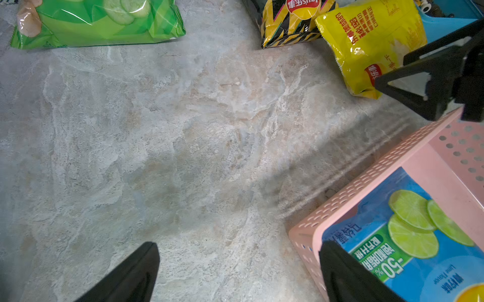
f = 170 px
side offset from the gripper to the yellow bag @ <372, 32> (millimeters): 228 to the right
L/R of the pink basket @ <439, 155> w.r.t. gripper: right
the black-and-yellow bag @ <284, 18> left-right relation to gripper: right
the light green bag @ <63, 23> left-right offset from the gripper axis (millimeters): 225 to the left
fingertips to the pink basket along approach axis (millimeters): 199
Fingers up or down in cam image for the black-and-yellow bag @ <284, 18>: up
